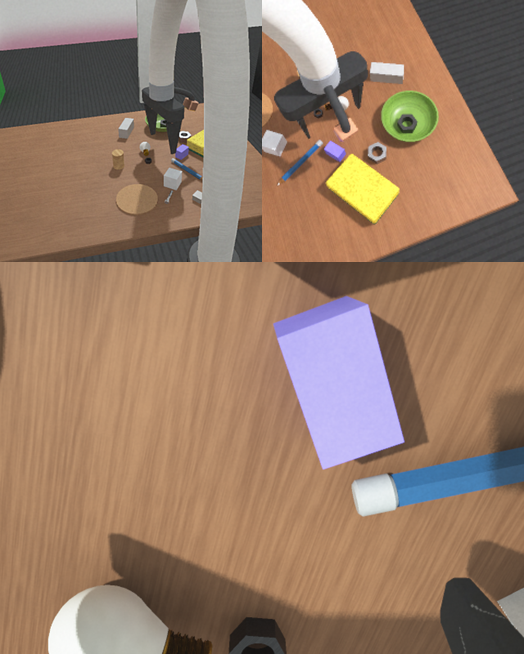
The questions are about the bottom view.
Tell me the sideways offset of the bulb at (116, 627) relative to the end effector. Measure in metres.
left by 0.03
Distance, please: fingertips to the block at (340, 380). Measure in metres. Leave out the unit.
0.05
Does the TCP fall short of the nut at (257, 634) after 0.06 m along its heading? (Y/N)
N
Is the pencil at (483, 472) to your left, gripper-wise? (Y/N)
N
